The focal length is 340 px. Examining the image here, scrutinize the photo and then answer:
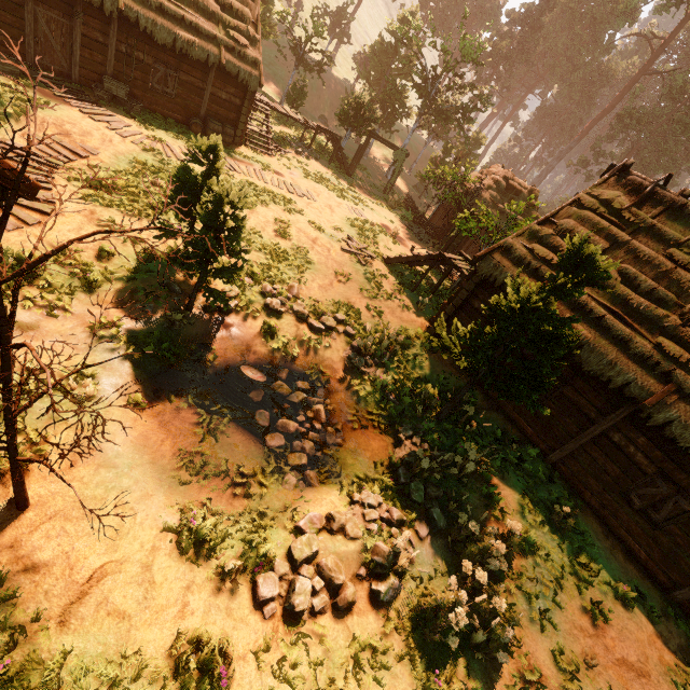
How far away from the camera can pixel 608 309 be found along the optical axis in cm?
988

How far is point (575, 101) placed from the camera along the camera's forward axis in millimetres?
57156

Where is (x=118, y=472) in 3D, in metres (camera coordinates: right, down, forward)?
(-3.89, 2.19, 5.91)

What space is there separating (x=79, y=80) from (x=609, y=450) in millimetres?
24005

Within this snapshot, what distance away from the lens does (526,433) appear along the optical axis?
11266 millimetres

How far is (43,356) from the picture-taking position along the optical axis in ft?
21.7

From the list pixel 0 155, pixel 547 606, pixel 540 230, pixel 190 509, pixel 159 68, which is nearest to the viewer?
pixel 0 155

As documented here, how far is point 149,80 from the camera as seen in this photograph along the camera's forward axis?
51.8 feet

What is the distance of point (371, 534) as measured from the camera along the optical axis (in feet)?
22.5

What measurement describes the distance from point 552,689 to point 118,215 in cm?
1538

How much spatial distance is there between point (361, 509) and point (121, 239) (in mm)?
9702

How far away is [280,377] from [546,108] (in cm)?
6949

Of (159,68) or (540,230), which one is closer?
(540,230)

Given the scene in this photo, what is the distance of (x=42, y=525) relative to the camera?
5121 mm

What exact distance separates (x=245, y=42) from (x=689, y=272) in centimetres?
2063

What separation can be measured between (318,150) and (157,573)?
92.9 ft

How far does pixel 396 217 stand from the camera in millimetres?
25703

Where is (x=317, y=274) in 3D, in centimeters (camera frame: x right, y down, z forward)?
(-109, -281, 1371)

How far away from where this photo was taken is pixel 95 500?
5480 mm

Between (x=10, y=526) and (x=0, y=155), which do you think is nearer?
(x=0, y=155)

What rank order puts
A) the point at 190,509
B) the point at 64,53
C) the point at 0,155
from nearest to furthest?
1. the point at 0,155
2. the point at 190,509
3. the point at 64,53

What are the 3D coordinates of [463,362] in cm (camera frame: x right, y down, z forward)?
(342, 52, 999)

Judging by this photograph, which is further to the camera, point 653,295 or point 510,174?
point 510,174
